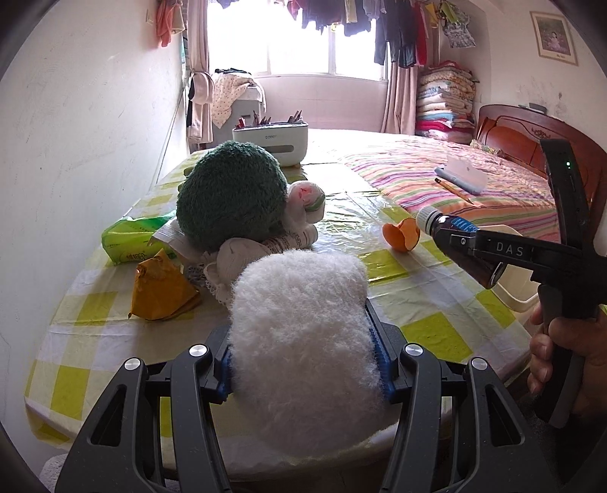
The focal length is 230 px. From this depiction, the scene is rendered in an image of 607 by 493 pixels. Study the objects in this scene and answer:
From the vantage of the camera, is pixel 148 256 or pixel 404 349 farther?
pixel 148 256

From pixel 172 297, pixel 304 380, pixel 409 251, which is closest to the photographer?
pixel 304 380

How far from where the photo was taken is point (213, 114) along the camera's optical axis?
5.597 ft

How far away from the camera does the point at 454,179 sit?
1.657 feet

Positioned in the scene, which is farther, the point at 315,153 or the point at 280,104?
the point at 280,104

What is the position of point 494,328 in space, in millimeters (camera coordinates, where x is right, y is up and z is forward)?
(189, -79, 165)

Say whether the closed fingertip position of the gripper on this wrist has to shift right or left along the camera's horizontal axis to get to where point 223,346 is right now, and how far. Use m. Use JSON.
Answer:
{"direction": "left", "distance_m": 0.032}

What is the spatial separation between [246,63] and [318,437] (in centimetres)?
296.6

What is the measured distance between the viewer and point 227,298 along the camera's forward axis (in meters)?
0.156

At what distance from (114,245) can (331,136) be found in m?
1.190

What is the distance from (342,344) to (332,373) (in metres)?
0.011

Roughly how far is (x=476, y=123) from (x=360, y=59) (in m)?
1.633

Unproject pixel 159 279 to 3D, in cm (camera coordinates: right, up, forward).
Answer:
(-13.2, -2.8, 18.3)

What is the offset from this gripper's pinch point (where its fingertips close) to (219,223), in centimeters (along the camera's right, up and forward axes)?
(-7.2, 5.7, 5.8)

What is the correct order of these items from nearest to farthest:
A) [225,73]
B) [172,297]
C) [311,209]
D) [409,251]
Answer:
[172,297] < [311,209] < [409,251] < [225,73]

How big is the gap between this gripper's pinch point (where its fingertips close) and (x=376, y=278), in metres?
0.131

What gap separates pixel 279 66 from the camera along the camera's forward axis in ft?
6.880

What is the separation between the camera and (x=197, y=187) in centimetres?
17.5

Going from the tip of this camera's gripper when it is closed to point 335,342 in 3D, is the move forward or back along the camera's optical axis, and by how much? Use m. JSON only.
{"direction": "back", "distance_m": 0.054}

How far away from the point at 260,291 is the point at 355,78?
10.292 feet

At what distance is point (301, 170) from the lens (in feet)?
1.938

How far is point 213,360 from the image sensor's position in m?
0.073

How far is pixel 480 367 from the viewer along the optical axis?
5.7 centimetres

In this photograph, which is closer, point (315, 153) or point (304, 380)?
point (304, 380)

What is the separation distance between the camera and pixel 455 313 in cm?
19.0

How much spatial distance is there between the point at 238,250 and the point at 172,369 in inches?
4.97

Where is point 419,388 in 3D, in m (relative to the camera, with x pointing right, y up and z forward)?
(0.034, -0.042, 0.055)
